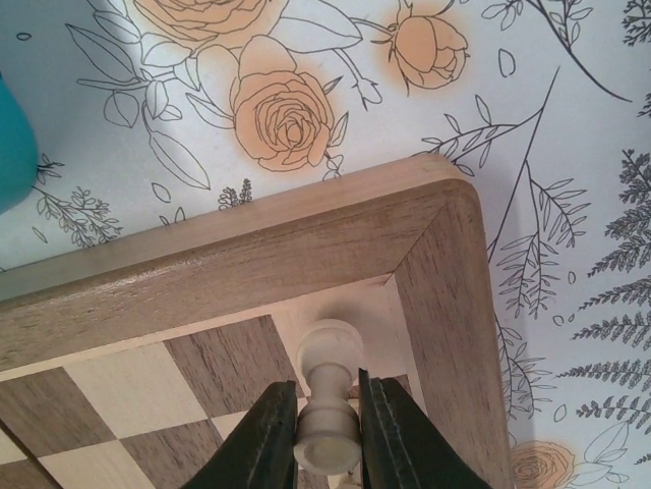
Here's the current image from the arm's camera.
Between the point at column 545, row 201 and the point at column 584, row 419, the one that lies farther from the camera is the point at column 584, row 419.
Taking depth into account, the point at column 584, row 419 and the point at column 545, row 201 are 98 millimetres apart.
The distance between the camera and the point at column 17, row 47 comes out to 105 millimetres.
The point at column 54, row 238 is at a depth of 129 millimetres.
The distance from the point at column 80, row 225 to the point at column 17, row 47 is 48 millimetres.
In camera coordinates, the point at column 172, row 102 has a depth of 112 millimetres.
The camera sees the point at column 407, row 466 at a depth of 61 millimetres.
